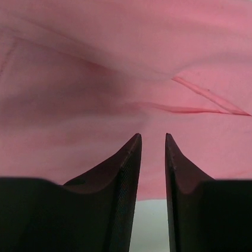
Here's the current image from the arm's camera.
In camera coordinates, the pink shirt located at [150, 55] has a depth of 0.150 meters.
